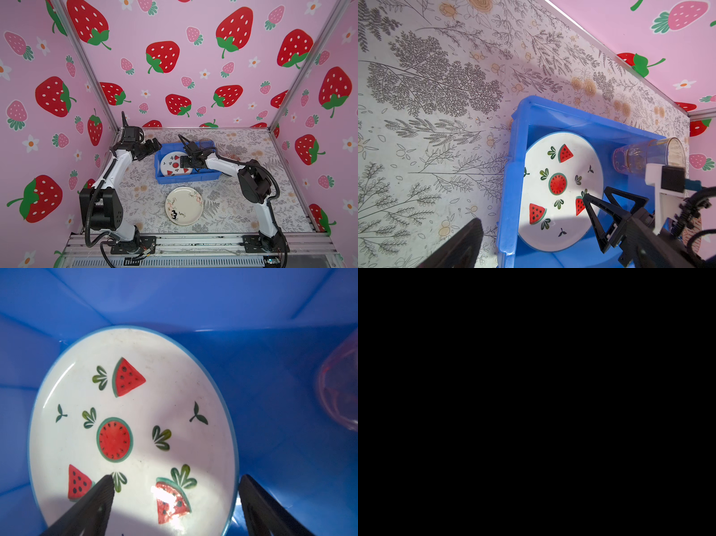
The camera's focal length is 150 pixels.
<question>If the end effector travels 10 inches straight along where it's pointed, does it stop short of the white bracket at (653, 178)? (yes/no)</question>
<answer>No</answer>
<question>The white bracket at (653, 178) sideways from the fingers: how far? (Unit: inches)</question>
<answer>Right: 5.8 inches</answer>
